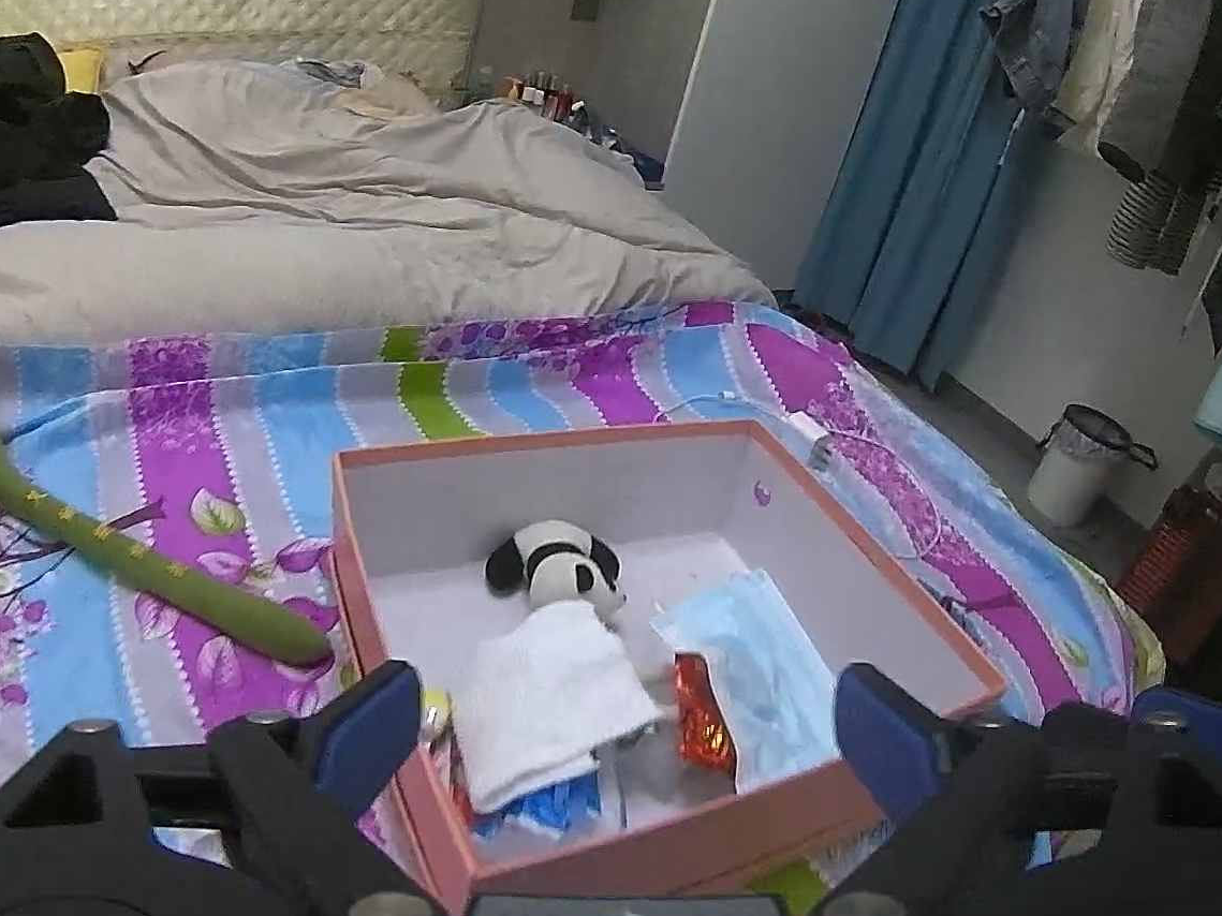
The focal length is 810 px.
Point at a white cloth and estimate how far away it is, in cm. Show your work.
Pixel: (551, 694)
Edges: (459, 748), (627, 656)
Apparent size = √((627 - 459)² + (748 - 656)²) = 192 px
True size ≈ 11.3 cm
Depth = focal length · true size / apparent size = 810 · 11.3 / 192 = 47.7 cm
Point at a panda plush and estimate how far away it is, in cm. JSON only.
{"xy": [557, 563], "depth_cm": 54.6}
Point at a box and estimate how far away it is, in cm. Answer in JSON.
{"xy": [700, 505], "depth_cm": 67.6}
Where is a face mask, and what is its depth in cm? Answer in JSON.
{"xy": [771, 684], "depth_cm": 49.2}
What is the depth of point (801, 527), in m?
0.605
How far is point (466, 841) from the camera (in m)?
0.312
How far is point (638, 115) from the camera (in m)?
2.038
